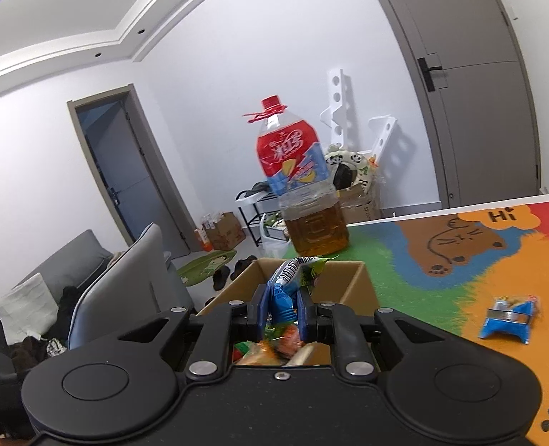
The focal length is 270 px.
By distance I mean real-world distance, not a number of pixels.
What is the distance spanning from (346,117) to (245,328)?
5.901ft

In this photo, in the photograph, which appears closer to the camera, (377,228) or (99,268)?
(377,228)

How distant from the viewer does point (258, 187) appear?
2.226 metres

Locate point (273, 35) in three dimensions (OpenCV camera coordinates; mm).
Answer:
(-15, -1391, 1621)

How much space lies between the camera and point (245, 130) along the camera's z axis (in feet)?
7.064

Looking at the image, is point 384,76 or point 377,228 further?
point 384,76

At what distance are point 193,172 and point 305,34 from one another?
1.745m

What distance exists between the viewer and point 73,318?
0.334m

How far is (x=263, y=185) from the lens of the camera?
220.2 centimetres

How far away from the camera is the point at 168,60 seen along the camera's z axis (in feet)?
6.944

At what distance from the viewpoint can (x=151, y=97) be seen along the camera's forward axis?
243.2 cm

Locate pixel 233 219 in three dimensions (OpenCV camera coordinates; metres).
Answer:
(-0.414, -0.035, 2.666)

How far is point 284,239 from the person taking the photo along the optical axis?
6.168 feet

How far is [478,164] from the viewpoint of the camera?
139.7 cm

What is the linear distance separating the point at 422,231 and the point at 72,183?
2.403 metres

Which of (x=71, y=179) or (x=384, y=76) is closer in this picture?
(x=384, y=76)

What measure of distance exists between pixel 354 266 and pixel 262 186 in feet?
6.546

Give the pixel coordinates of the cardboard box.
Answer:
(350,284)
